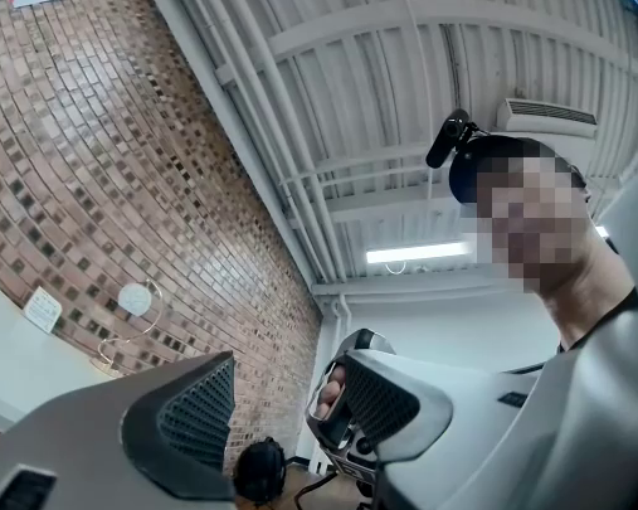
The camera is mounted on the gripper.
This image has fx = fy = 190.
Input: Could you check if pixel column 339, row 93 is closer to the camera than 8ft? Answer yes or no.
Output: Yes
Input: Estimate the real-world distance between pixel column 252, row 317 and pixel column 461, row 261. A rough figure will do.
Output: 9ft
Input: Any idea how far pixel column 290, row 252 is from pixel column 339, row 93? A rough figure will do.
Output: 5ft
Input: how far away is pixel column 290, row 252 from the camera in this shot
A rough figure will do.
Output: 7ft
Input: Estimate how far from the lens pixel column 443, row 184 is. A rough figure will do.
Output: 6ft
